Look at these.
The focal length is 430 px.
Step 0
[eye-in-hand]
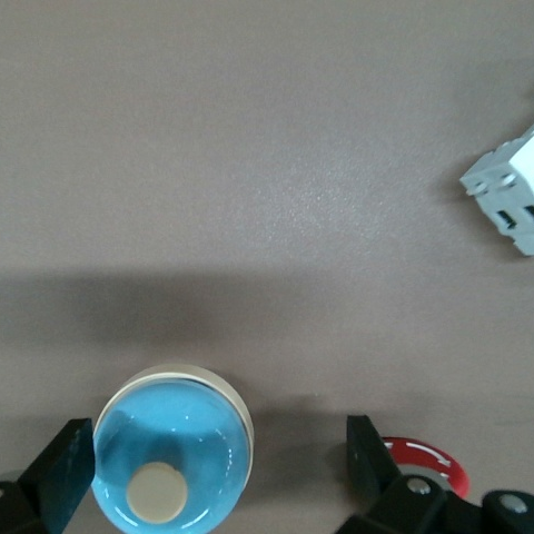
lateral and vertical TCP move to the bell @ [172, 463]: Left: 0.015 m and down: 0.002 m
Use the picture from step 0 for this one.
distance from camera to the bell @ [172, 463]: 0.142 m
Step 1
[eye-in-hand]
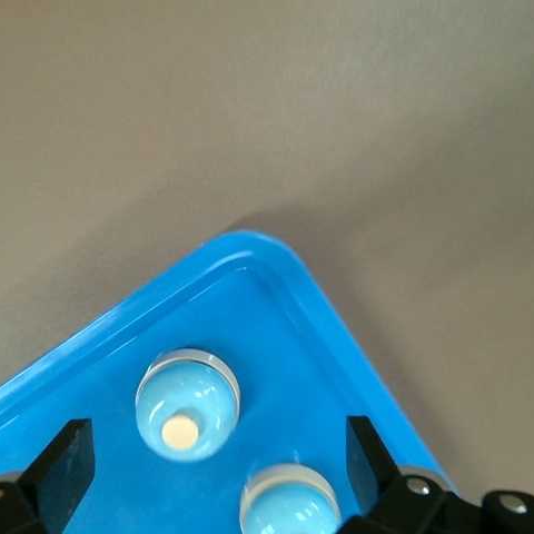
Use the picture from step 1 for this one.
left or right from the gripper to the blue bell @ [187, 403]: Left
